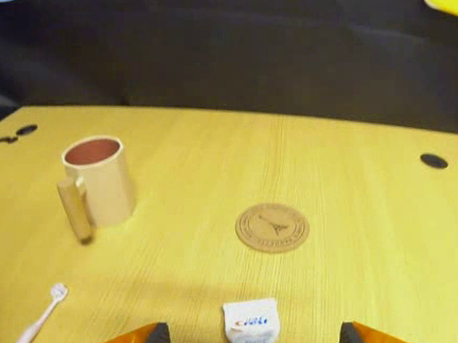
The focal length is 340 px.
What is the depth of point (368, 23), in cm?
50.4
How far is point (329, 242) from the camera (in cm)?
39.3
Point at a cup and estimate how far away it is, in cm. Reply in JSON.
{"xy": [98, 186], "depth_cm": 36.3}
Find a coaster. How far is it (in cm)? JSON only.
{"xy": [272, 223], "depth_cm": 42.1}
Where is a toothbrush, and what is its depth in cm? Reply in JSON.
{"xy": [60, 290], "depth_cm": 29.9}
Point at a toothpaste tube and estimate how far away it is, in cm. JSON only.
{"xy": [248, 317], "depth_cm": 28.6}
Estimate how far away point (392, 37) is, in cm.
51.7
